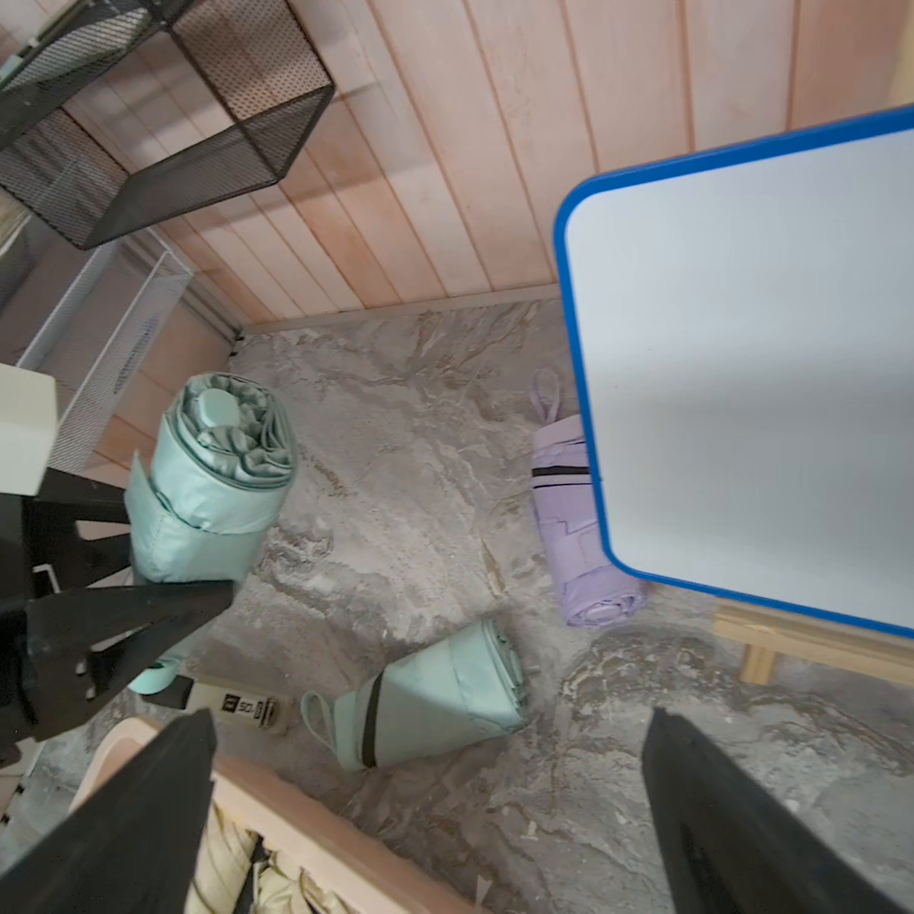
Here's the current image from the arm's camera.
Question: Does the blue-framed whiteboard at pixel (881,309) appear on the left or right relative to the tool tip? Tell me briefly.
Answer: The blue-framed whiteboard at pixel (881,309)? right.

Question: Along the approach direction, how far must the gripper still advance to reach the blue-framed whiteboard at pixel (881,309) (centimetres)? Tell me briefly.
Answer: Around 11.8 cm forward.

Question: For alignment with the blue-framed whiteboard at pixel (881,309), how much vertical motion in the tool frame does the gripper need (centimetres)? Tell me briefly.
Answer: Should be 5.0 cm up.

